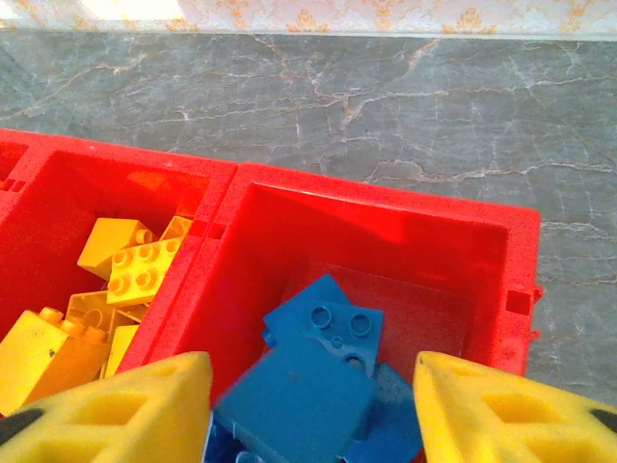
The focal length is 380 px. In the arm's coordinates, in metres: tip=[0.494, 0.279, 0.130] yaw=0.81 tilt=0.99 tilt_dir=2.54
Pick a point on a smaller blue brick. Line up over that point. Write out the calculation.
Smaller blue brick: pixel (392, 441)
Spot straight below the gripper: (338, 387)
Error right in the picture ≈ 0.015 m
Error up in the picture ≈ -0.016 m
Picture right, in the arm's axes = (cos(yaw), sin(yaw)) = (cos(0.81), sin(0.81)) = (0.689, 0.724)
Picture up, in the arm's axes = (-sin(yaw), cos(yaw)) = (-0.724, 0.689)
Move = error right × picture right + error up × picture up = 0.015 × (0.689, 0.724) + (-0.016) × (-0.724, 0.689) = (0.022, 0.000) m
New position = tip + move = (0.494, 0.279) + (0.022, 0.000) = (0.516, 0.279) m
Length of the move = √(0.022² + 0.000²) = 0.022 m
Already lined up (within 0.02 m)? 0.022 ≥ 0.02, so no
